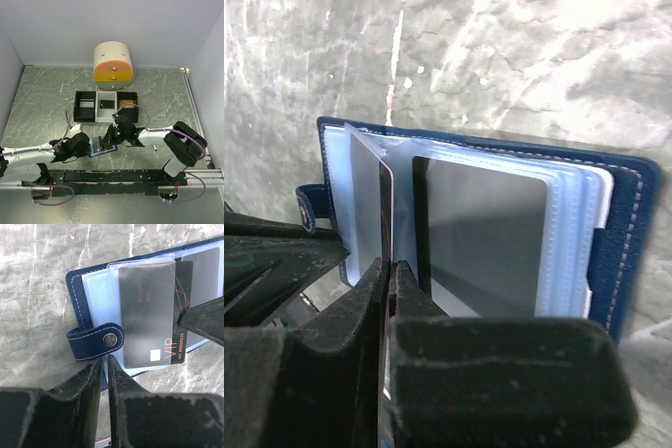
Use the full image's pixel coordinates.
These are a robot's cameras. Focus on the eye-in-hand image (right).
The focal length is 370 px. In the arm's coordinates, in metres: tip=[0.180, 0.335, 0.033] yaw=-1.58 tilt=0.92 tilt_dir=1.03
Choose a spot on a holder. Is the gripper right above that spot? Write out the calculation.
Holder: at (629, 233)
Where the gripper would land: (420, 252)
Gap right in the image ≈ 0.072 m
Gap up in the image ≈ 0.035 m
Image right, in the arm's axes = (cos(yaw), sin(yaw)) = (cos(-1.58), sin(-1.58)) = (-0.009, -1.000)
Image up, in the arm's axes = (-sin(yaw), cos(yaw)) = (1.000, -0.009)
Move = gap right * image right + gap up * image up = 0.072 * (-0.009, -1.000) + 0.035 * (1.000, -0.009) = (0.034, -0.072) m
Target = tip + move = (0.180, 0.335) + (0.034, -0.072) = (0.214, 0.263) m
Length of the move = sqrt(0.034^2 + (-0.072)^2) = 0.080 m
Lined up (within 0.02 m)? 0.080 >= 0.02, so no
